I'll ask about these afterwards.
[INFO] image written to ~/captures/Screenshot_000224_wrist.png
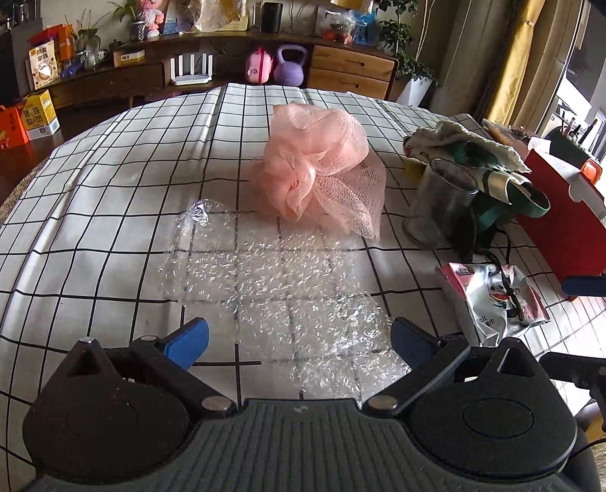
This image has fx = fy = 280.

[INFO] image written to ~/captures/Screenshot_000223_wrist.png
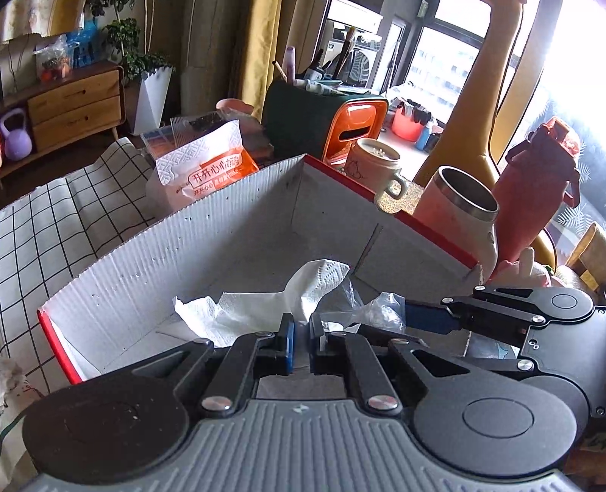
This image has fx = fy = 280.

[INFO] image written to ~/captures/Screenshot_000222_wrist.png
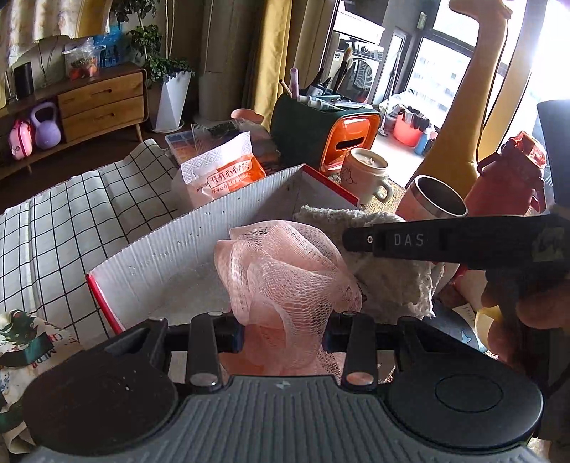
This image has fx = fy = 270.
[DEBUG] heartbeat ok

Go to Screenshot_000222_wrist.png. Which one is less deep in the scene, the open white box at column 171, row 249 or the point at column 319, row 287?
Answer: The point at column 319, row 287 is closer.
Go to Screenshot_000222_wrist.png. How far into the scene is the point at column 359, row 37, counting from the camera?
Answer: 1413 millimeters, roughly.
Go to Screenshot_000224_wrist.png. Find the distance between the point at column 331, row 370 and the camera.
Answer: 167 millimeters or so.
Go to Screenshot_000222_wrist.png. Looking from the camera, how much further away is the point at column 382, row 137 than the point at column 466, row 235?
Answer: 2080 millimeters farther.
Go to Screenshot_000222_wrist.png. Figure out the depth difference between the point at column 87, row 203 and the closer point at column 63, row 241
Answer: It's 55 millimeters farther away.
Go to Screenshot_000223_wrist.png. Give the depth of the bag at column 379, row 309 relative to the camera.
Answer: Close to 158 millimeters.
